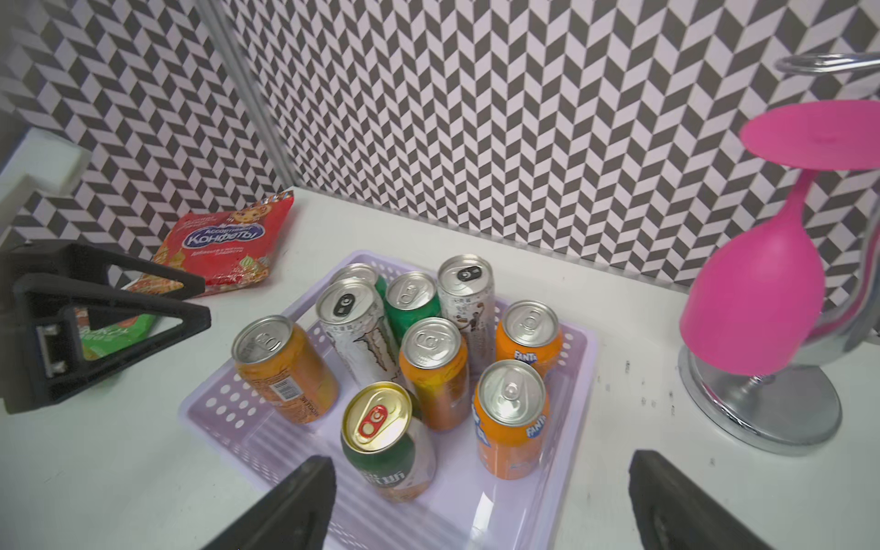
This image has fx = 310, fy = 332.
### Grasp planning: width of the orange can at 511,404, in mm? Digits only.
58

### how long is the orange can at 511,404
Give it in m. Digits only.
0.115

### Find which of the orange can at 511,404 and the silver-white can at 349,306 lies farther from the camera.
silver-white can

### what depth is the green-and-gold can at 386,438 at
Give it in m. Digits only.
0.232

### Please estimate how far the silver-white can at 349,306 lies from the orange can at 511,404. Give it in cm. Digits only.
16.3

